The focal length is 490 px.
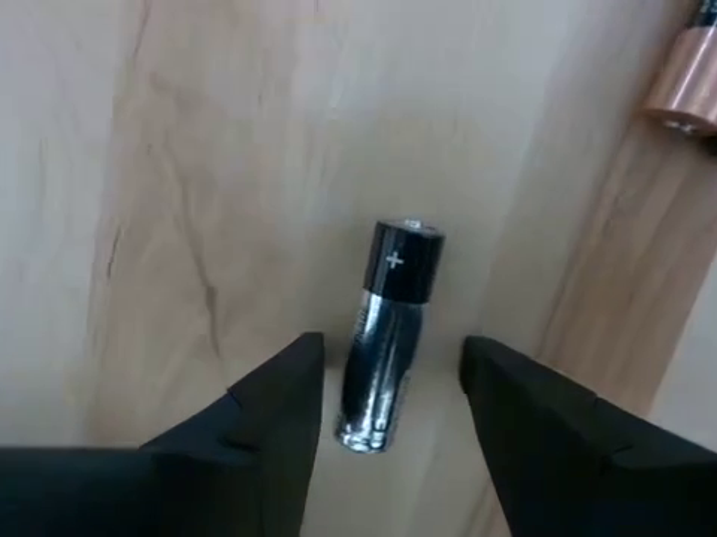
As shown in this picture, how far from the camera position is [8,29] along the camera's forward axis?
0.319 ft

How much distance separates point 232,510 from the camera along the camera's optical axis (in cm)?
4.9

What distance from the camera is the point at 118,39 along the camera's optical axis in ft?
0.315

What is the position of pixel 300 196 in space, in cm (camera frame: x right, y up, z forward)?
(-1.2, 1.5, 9.9)

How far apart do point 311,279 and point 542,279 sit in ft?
0.157

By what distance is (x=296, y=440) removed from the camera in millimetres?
75

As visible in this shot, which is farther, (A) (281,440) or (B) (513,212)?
(B) (513,212)

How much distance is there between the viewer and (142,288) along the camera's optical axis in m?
0.106

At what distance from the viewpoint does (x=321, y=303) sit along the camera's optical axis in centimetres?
10.3

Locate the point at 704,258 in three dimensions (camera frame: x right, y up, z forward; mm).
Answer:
(69, 2, 96)

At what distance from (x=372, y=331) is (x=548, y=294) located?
0.121ft

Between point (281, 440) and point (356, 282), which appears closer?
point (281, 440)

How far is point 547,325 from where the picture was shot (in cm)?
10.0

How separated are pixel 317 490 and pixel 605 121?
10.0 cm

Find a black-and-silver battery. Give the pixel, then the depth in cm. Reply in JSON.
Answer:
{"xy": [387, 334], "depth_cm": 9.8}

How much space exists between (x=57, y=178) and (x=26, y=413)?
0.057 meters

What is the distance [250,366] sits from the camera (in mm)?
107
